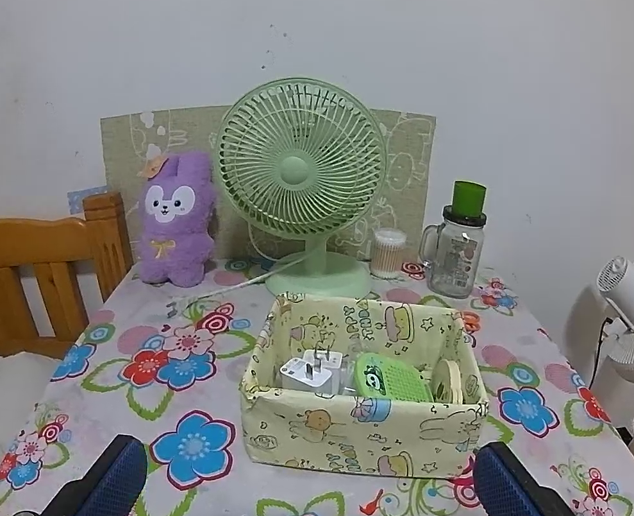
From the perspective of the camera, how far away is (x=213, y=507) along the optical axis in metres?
0.275

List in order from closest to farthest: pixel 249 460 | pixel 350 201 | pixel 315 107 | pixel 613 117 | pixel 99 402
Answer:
pixel 249 460, pixel 99 402, pixel 315 107, pixel 350 201, pixel 613 117

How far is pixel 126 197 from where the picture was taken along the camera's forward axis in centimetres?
68.1

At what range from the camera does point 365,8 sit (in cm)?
57.4

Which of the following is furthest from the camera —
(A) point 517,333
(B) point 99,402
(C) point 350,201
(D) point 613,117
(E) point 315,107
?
(D) point 613,117

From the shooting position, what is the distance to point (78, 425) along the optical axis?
0.342 m

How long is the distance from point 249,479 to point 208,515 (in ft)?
0.172

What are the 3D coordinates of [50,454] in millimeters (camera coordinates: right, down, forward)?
(-277, 189, 300)

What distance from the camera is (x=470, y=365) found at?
322 millimetres

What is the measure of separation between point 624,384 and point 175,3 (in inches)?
62.01

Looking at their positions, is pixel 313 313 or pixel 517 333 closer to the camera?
pixel 313 313

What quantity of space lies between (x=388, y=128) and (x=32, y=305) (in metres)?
0.845

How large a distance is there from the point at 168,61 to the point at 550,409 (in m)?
0.773

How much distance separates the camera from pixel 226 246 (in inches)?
28.80

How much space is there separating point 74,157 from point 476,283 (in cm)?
79.5

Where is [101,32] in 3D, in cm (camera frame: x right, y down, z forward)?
(-37.3, -42.6, 55.0)

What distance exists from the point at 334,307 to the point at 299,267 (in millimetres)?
247

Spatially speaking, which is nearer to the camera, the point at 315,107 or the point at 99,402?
the point at 99,402

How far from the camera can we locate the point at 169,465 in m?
0.312

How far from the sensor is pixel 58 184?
25.73 inches

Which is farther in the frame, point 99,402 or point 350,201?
point 350,201

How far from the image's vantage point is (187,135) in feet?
2.124

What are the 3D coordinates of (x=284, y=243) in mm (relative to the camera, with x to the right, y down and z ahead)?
(-61, -27, 738)
